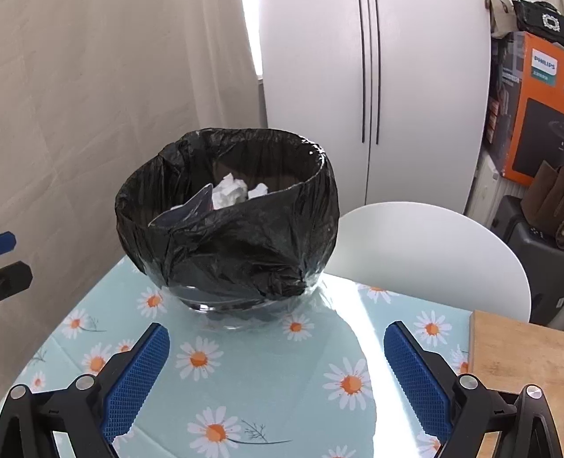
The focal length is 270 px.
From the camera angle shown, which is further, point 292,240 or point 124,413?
point 292,240

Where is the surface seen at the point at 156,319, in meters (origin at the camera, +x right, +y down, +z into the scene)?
(-0.179, 0.128, 0.345)

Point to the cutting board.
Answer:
[514,354]

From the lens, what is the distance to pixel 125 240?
25.0 cm

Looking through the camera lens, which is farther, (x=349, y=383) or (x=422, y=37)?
(x=422, y=37)

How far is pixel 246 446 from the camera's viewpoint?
0.21 meters

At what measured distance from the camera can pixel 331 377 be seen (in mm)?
268

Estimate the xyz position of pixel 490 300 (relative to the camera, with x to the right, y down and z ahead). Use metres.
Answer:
(0.318, 0.101, 0.314)

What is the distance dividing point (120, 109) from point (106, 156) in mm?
132

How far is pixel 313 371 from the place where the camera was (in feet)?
0.91

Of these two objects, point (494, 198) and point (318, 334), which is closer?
point (318, 334)

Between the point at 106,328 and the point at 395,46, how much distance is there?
4.028 ft

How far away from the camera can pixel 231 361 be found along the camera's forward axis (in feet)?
0.96

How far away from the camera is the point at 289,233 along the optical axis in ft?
0.75

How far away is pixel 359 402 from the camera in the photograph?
23.9cm

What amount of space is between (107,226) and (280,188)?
51.4 cm

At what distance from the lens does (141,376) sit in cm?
7.5

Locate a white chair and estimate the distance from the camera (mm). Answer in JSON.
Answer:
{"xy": [429, 248], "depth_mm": 387}

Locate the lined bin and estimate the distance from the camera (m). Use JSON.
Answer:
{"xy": [230, 239], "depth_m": 0.200}

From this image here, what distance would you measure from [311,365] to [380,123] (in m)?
1.05
